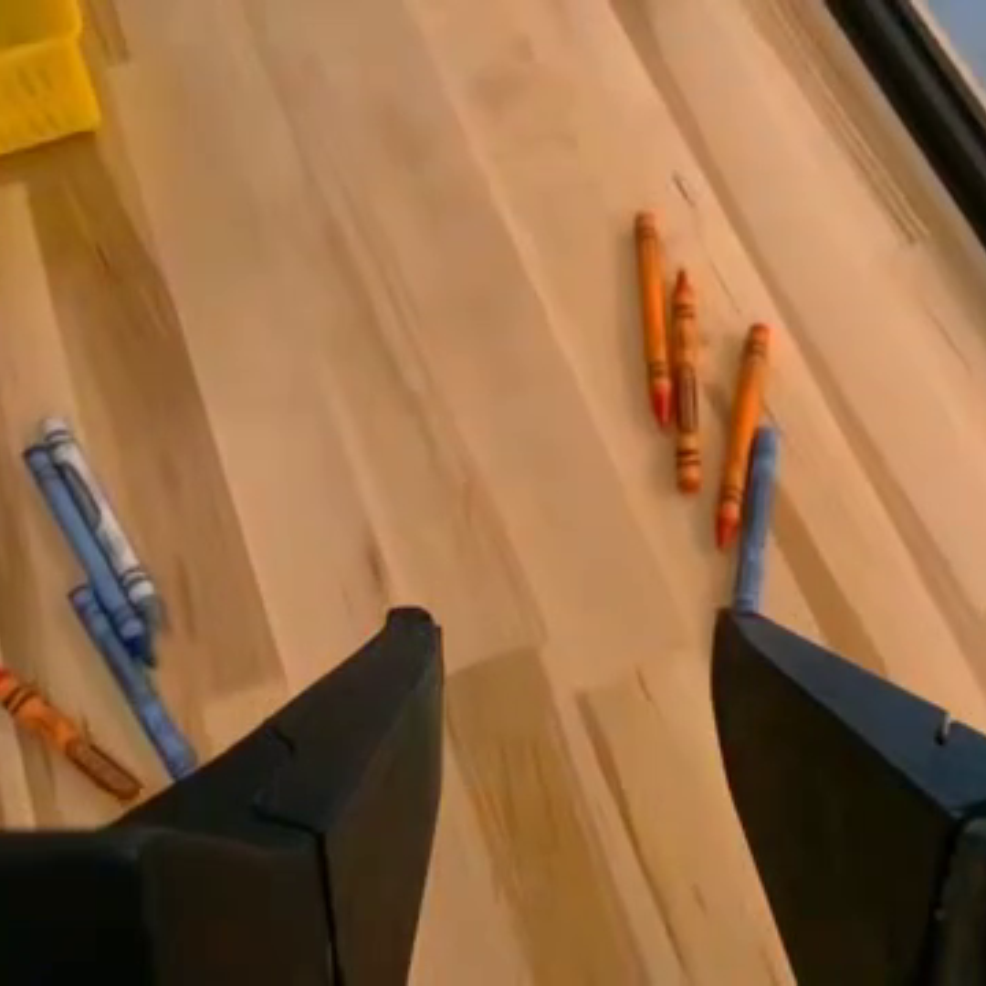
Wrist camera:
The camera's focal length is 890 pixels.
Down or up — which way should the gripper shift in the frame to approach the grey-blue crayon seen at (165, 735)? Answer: down
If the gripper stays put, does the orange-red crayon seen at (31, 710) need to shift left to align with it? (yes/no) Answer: no
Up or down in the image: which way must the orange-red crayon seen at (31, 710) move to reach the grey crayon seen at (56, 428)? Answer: up
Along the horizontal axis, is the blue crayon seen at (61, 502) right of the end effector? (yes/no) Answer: no
